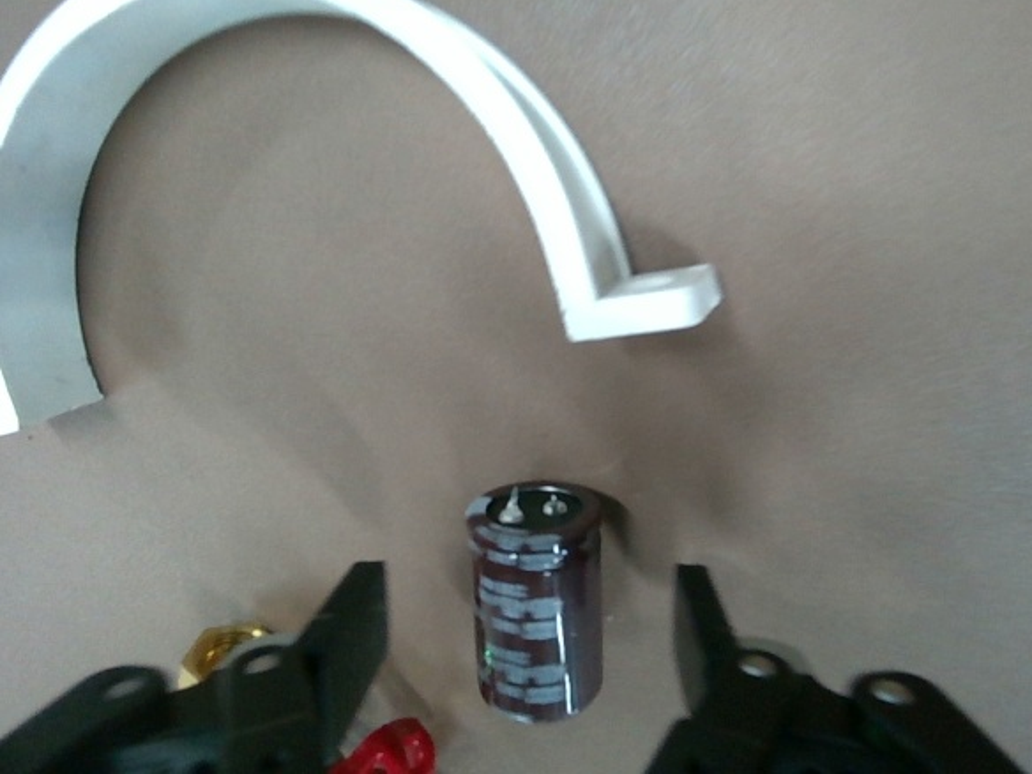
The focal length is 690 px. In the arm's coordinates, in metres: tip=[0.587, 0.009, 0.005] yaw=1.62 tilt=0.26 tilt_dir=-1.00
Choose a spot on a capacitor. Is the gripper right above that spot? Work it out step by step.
Capacitor: at (536, 531)
Going straight down, the gripper lands at: (528, 616)
Gap right in the picture ≈ 0.006 m
Gap up in the picture ≈ 0.029 m
Picture right, in the arm's axes = (cos(yaw), sin(yaw)) = (cos(1.62), sin(1.62)) = (-0.049, 0.999)
Picture up, in the arm's axes = (-sin(yaw), cos(yaw)) = (-0.999, -0.049)
Move = gap right × picture right + gap up × picture up = 0.006 × (-0.049, 0.999) + 0.029 × (-0.999, -0.049) = (-0.029, 0.005) m
Target = tip + move = (0.587, 0.009) + (-0.029, 0.005) = (0.558, 0.014) m
Length of the move = √((-0.029)² + 0.005²) = 0.029 m
Lined up (within 0.02 m)? 0.029 ≥ 0.02, so no
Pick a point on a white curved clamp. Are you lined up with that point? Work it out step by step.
White curved clamp: at (147, 9)
Going straight down, the gripper lands at: (528, 616)
Gap right in the picture ≈ -0.076 m
Gap up in the picture ≈ 0.138 m
Picture right, in the arm's axes = (cos(yaw), sin(yaw)) = (cos(1.62), sin(1.62)) = (-0.049, 0.999)
Picture up, in the arm's axes = (-sin(yaw), cos(yaw)) = (-0.999, -0.049)
Move = gap right × picture right + gap up × picture up = -0.076 × (-0.049, 0.999) + 0.138 × (-0.999, -0.049) = (-0.134, -0.083) m
Target = tip + move = (0.587, 0.009) + (-0.134, -0.083) = (0.453, -0.074) m
Length of the move = √((-0.134)² + (-0.083)²) = 0.158 m
Lined up (within 0.02 m)? 0.158 ≥ 0.02, so no
